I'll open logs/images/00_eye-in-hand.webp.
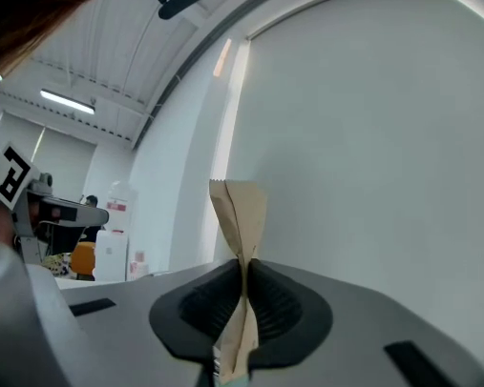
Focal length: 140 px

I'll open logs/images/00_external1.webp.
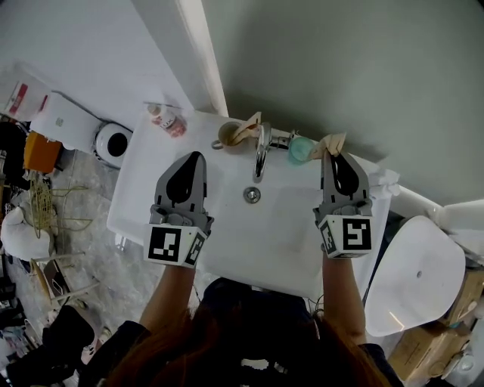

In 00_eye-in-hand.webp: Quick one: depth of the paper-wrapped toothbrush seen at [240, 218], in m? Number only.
0.099

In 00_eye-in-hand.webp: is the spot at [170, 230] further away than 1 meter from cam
No.

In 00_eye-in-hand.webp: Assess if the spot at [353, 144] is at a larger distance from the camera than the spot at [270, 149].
No.

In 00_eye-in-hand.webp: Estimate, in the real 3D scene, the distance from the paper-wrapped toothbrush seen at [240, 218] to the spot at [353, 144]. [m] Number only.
0.368

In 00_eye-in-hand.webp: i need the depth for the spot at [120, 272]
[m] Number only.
1.058

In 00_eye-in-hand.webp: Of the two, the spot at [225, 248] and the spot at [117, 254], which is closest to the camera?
spot at [225, 248]

